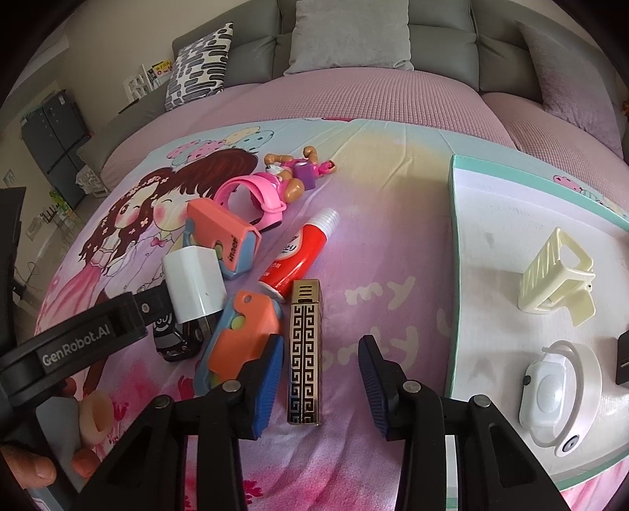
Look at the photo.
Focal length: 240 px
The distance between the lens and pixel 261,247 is 18.0 cm.
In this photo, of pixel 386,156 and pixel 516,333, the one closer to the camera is pixel 516,333.
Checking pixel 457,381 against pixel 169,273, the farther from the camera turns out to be pixel 169,273.
